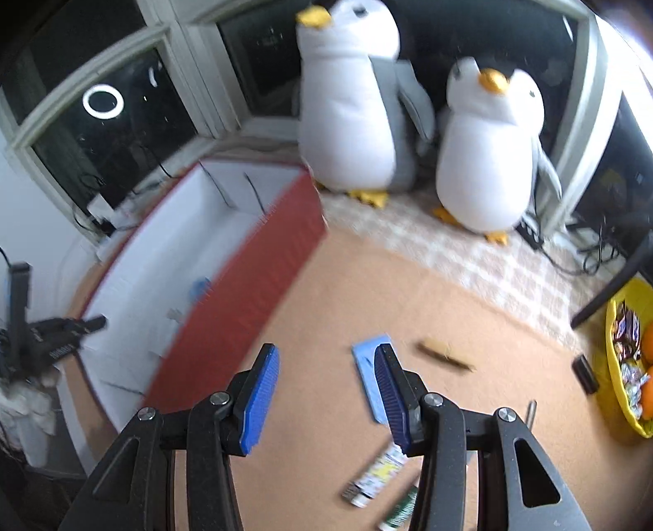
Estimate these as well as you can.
The surface at <445, 166> has a depth from the camera of 0.248 m.
The photo places the surface at <442, 201> at a depth of 0.284 m.
Of the pair the surface at <197, 393> and the surface at <485, 425>, the one farther out is the surface at <197, 393>.
Taking depth into account, the surface at <442, 201> and the surface at <485, 425> are 0.275 m apart.
